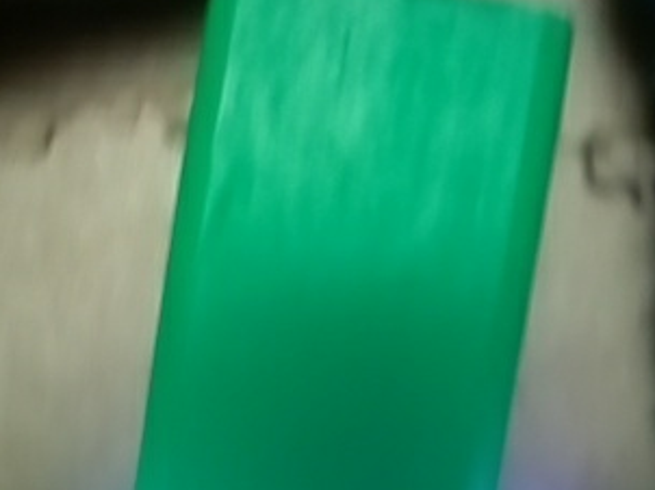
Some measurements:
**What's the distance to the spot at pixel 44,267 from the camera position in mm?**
67

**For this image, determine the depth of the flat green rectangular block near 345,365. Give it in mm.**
53

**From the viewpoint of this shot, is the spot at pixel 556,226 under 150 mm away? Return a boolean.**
True

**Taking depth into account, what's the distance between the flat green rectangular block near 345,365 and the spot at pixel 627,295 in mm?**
30

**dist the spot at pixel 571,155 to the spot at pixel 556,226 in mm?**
7

